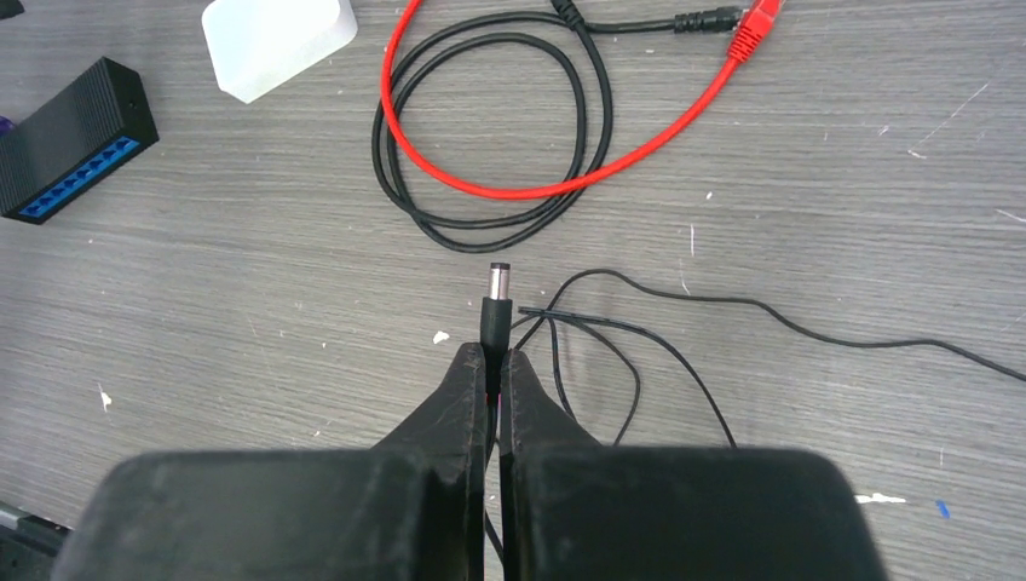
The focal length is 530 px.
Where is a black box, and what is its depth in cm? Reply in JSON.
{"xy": [91, 130], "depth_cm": 38.5}
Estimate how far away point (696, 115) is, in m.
0.278
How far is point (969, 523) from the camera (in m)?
0.231
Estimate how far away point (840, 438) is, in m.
0.248
